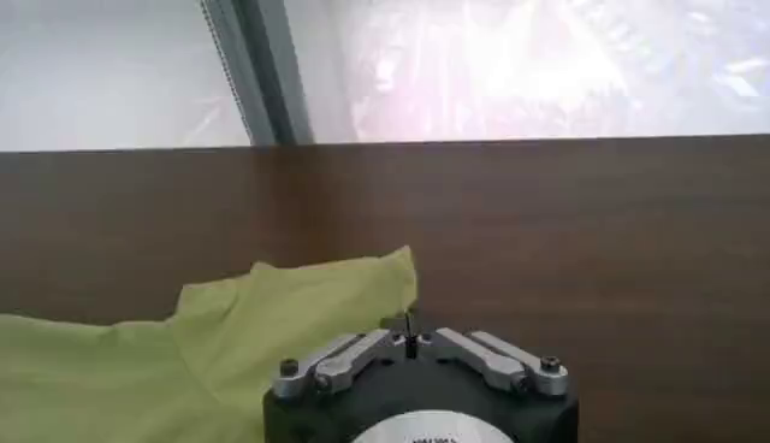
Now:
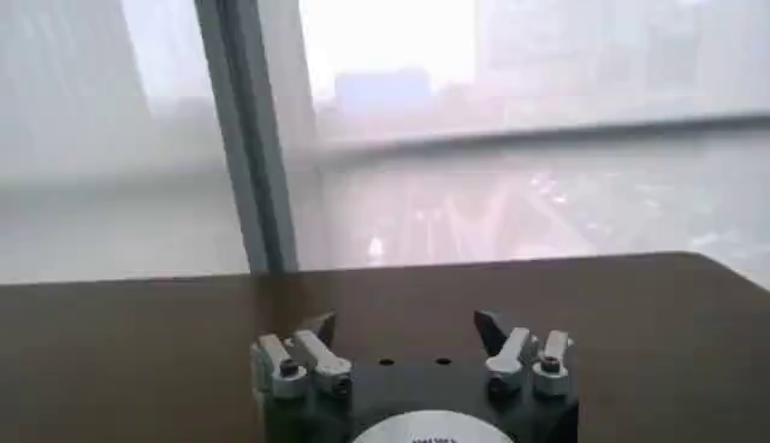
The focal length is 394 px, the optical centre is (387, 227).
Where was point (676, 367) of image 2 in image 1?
out of view
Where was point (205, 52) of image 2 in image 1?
out of view
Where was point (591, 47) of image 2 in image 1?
out of view
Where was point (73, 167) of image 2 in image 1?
out of view
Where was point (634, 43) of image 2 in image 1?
out of view
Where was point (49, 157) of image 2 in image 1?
out of view
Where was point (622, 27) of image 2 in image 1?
out of view
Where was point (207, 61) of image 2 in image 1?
out of view
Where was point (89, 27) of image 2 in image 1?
out of view
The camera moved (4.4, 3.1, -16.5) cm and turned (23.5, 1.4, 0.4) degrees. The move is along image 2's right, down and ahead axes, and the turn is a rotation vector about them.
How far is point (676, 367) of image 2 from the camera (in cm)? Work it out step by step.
In image 1: out of view, so can't triangulate
Estimated depth ≈ 31.3 cm
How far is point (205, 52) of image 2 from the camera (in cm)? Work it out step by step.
In image 1: out of view, so can't triangulate
Estimated depth ≈ 65.8 cm
